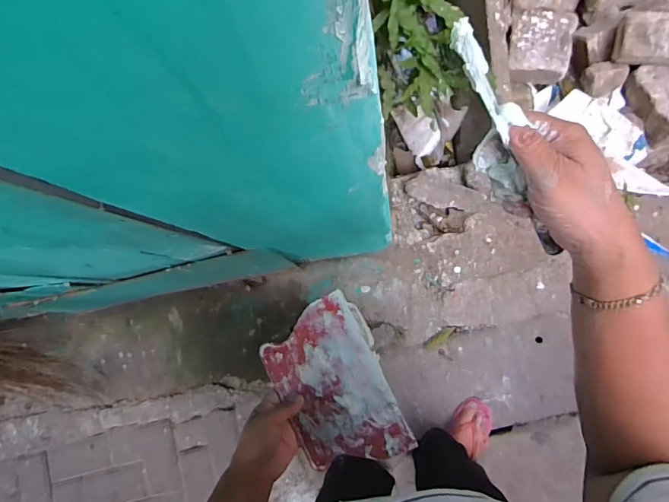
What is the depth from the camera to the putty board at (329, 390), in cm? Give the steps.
Edge pixels: (314, 300), (385, 460)
Actual size parallel to the image plane ≈ 23.3 cm
Size in the image = √((385 − 314)² + (460 − 300)²) = 175 px
Focal length ≈ 430 px
Depth = focal length × actual size / size in the image = 430 × 23.3 / 175 = 57.3 cm
